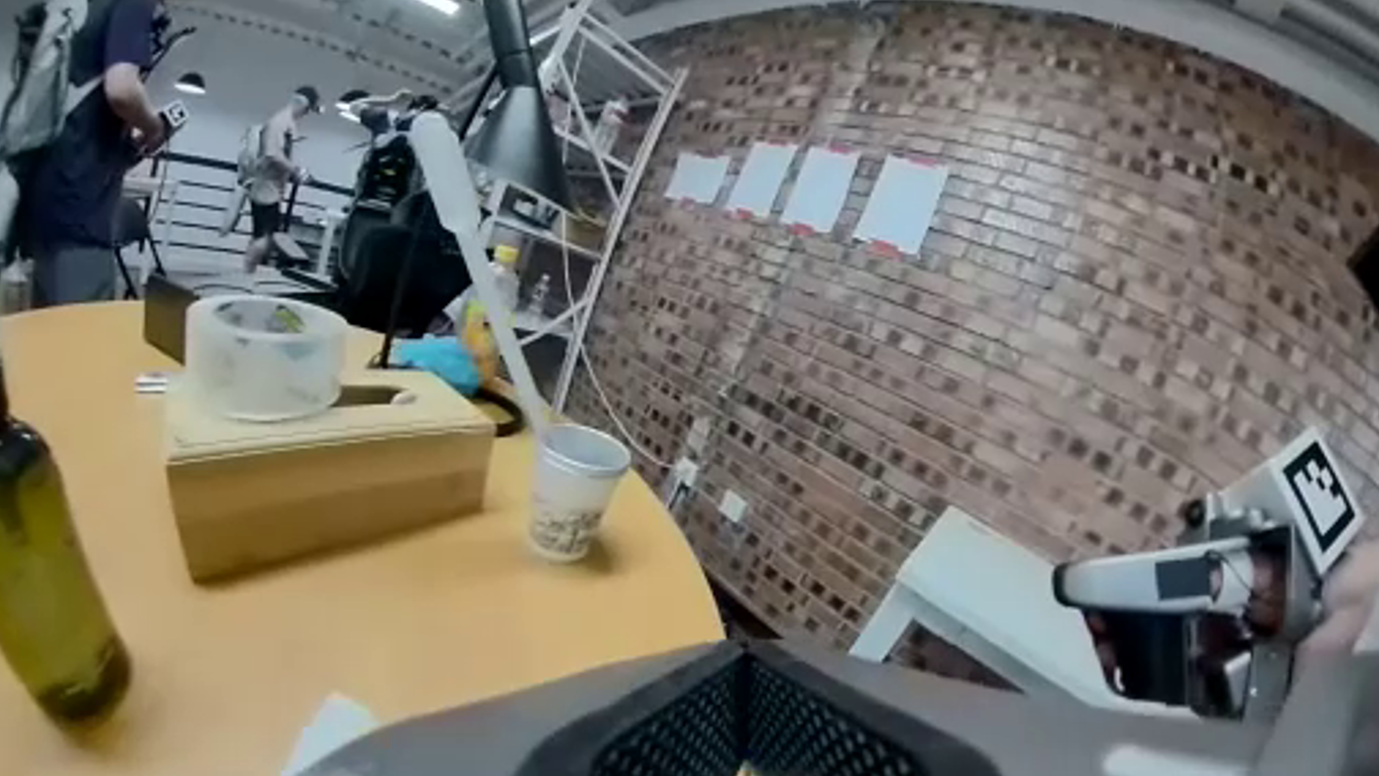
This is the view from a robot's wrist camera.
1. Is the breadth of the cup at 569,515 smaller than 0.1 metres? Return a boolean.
true
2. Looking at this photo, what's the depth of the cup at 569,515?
approx. 0.298 metres
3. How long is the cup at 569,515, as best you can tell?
approx. 0.110 metres
